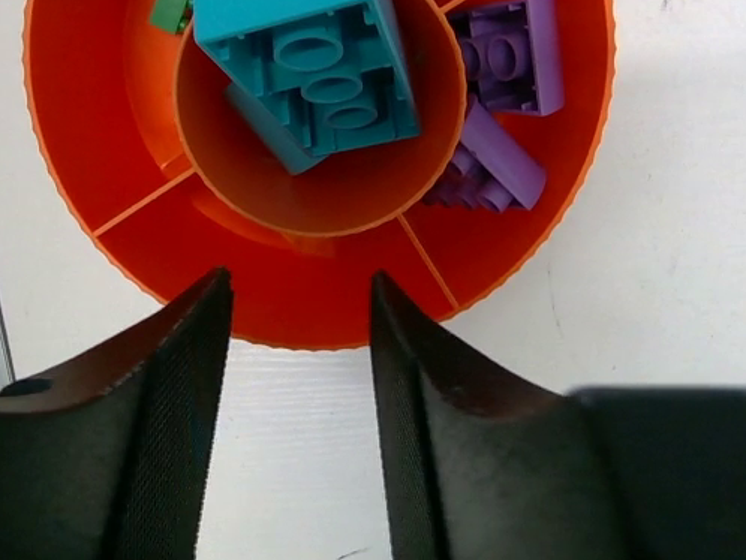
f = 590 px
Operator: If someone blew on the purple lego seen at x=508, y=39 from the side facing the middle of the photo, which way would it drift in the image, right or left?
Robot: right
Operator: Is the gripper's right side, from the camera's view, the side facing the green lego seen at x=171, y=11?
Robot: no
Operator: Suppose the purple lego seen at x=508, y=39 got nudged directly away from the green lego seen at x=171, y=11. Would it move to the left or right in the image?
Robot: right
